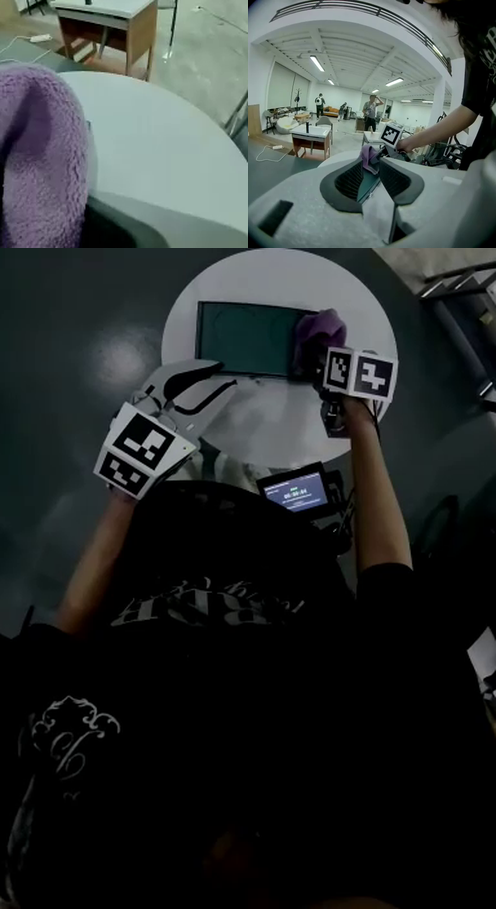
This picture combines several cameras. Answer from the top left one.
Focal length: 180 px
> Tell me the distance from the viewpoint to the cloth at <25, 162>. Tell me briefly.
Approximately 0.07 m.
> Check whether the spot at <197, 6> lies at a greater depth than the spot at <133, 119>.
yes
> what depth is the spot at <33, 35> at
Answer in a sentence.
I'd say 1.80 m.
